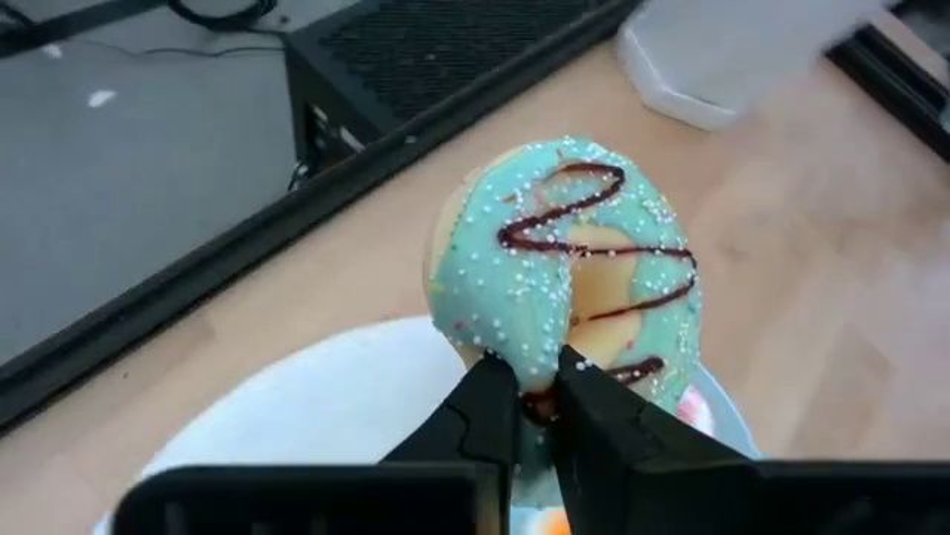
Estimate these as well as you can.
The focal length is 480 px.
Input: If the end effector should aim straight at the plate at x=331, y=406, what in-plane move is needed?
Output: You'd go 3.4 inches left and 3.7 inches down.
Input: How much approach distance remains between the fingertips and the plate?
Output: Roughly 4.4 inches.
